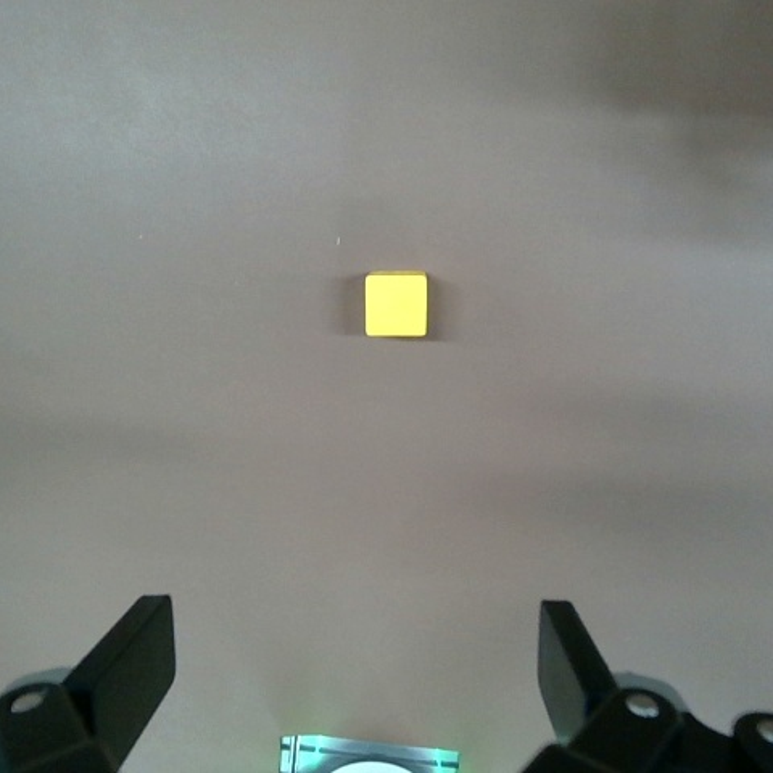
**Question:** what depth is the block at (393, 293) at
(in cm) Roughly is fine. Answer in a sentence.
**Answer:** Relative to the camera, the block at (393, 293) sits at a depth of 50 cm.

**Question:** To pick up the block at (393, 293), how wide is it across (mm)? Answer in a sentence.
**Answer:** From the image, the width of the block at (393, 293) is estimated at 49 mm.

